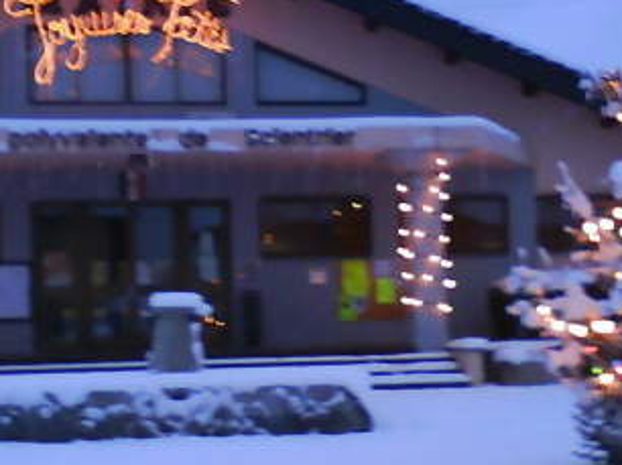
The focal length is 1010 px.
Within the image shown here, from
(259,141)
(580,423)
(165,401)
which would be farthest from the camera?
(259,141)

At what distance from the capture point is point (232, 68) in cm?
1579

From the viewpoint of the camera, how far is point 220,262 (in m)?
16.2

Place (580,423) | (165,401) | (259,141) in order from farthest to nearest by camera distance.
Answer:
(259,141), (165,401), (580,423)

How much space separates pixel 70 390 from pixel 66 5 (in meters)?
7.25

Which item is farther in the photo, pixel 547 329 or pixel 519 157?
pixel 519 157

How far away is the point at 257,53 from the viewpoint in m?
16.0

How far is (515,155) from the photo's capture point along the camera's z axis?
1538 cm

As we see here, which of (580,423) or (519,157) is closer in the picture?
(580,423)

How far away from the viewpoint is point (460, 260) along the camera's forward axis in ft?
54.1

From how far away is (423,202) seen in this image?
1485 cm

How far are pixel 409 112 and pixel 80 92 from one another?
16.8 feet

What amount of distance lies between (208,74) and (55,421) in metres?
7.06

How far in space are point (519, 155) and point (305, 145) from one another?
11.5ft

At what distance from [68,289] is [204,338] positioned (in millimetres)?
2271

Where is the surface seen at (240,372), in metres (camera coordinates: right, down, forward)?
(-0.75, 1.50, 10.78)

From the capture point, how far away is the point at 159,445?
10.0 metres

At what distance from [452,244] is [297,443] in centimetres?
703

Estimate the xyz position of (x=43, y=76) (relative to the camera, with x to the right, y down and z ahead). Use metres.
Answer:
(-3.98, -2.32, 15.02)

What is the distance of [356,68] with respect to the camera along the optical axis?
53.0ft

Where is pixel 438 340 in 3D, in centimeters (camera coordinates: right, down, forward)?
(187, 159, 1490)

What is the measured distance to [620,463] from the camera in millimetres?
7959
